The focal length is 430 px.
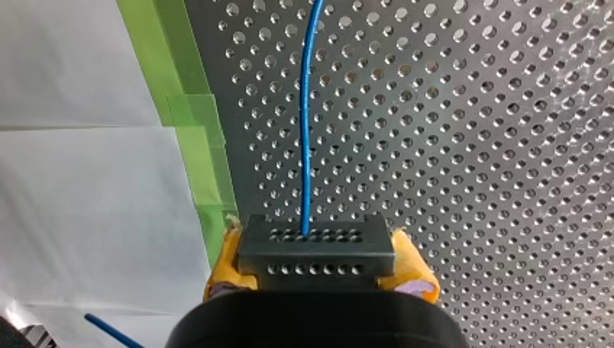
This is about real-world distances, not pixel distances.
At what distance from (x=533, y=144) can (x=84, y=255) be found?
464mm

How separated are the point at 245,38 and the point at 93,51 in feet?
0.406

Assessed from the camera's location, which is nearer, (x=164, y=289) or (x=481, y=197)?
(x=481, y=197)

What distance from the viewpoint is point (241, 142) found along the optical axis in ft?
1.230

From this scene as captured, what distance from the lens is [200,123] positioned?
0.369 metres

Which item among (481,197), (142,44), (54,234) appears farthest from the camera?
(54,234)

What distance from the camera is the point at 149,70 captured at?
0.348 meters

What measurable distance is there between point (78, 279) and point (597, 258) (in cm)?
54.8

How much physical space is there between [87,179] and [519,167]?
1.283ft

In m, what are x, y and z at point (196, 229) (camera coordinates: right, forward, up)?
(-0.112, 0.433, -0.043)

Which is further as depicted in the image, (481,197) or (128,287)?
(128,287)

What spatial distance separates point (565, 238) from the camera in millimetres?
397

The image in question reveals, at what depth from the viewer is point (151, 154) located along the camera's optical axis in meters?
0.392

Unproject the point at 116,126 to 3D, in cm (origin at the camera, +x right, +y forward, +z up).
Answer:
(-16.7, 38.1, 5.2)

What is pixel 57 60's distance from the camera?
35.4cm

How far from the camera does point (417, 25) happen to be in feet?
1.026

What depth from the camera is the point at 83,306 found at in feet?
1.780
